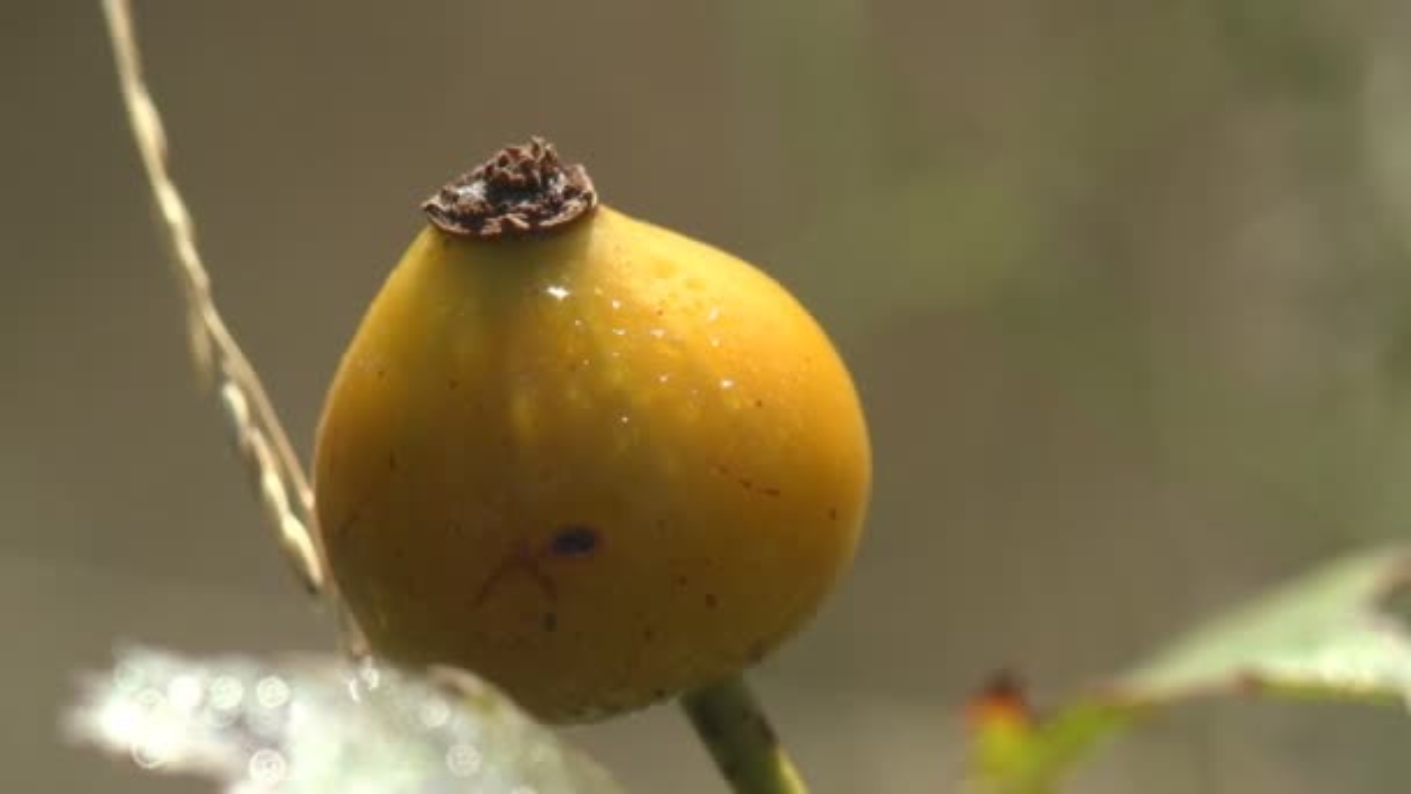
Distance of the brown dried sepal at (514,196) from the lens?
Options: 18.9 centimetres | 9.7 centimetres
Answer:
9.7 centimetres
i need the depth for the yellow fruit at (585,451)
Options: 3.4 centimetres | 5.5 centimetres | 14.6 centimetres | 9.0 centimetres
Answer:
9.0 centimetres
What's the camera's distance to the surface at (469,412)?
Options: 9.0 centimetres | 3.5 centimetres | 5.6 centimetres
Answer:
9.0 centimetres
depth from camera for the surface at (845,451)
Options: 55.4 centimetres | 9.7 centimetres | 17.4 centimetres | 31.0 centimetres
Answer:
9.7 centimetres
What depth does the camera see the surface at (569,335) at?
Options: 17.0 centimetres | 9.1 centimetres
Answer:
9.1 centimetres
